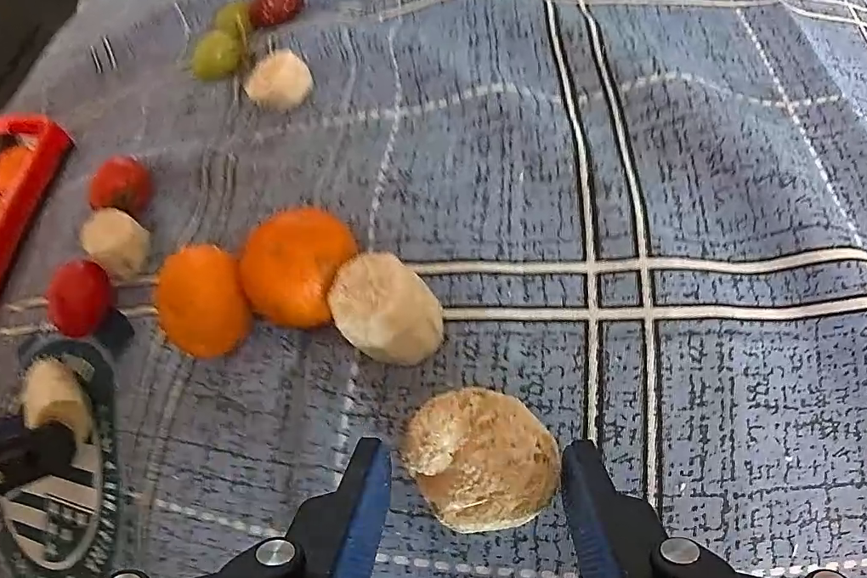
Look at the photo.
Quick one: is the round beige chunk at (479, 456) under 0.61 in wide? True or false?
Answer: false
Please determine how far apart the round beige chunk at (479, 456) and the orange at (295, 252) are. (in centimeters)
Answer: 7.8
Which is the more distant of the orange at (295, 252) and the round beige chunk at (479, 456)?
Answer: orange
